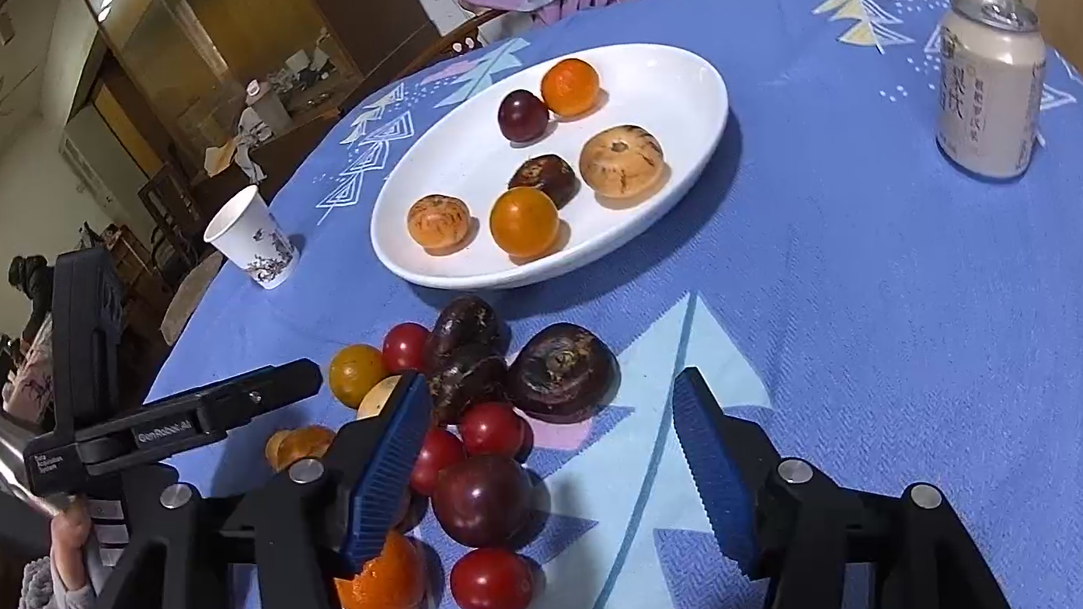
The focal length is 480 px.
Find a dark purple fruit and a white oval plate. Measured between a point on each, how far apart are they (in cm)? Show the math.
Dark purple fruit: pixel (522, 116), depth ≈ 35.0 cm
White oval plate: pixel (660, 88), depth ≈ 33.5 cm
Difference across the image ≈ 10.5 cm
Depth difference = 35.0 − 33.5 = 1.5 cm
Total distance = √(difference across the image² + depth difference²) = √(10.5² + 1.5²) = 10.6 cm
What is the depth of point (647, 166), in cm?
25.2
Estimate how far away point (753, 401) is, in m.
0.171
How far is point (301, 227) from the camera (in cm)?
48.1
